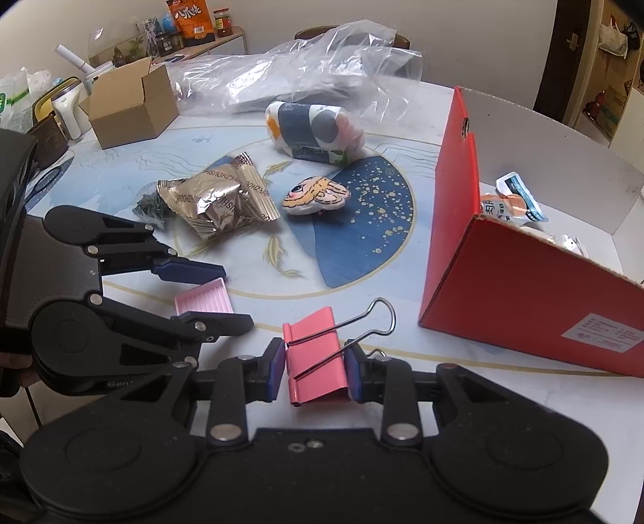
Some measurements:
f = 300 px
Which of the brown cardboard box at pixel (x=129, y=107) and the pink binder clip at pixel (x=316, y=355) is at the greater distance from the camera? Reply in plain English.
Answer:
Of the pair the brown cardboard box at pixel (x=129, y=107) and the pink binder clip at pixel (x=316, y=355), the one farther out is the brown cardboard box.
Tell me the distance between the spot at pixel (x=531, y=448) and the brown cardboard box at pixel (x=129, y=107). Roughly is fine. Reply in plain English.
Answer:
The distance separating the spot at pixel (x=531, y=448) and the brown cardboard box at pixel (x=129, y=107) is roughly 55 centimetres.
Estimate the camera's range to the spot at pixel (x=160, y=45). Roughly is fine. Reply in plain English.
Answer:
The distance between the lens and the spot at pixel (x=160, y=45) is 80 centimetres.
